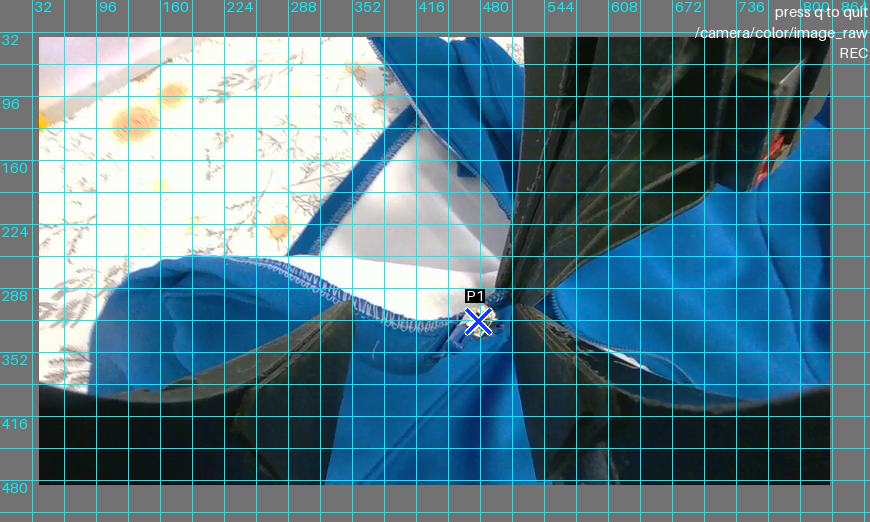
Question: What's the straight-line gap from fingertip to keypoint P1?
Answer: 21 millimetres

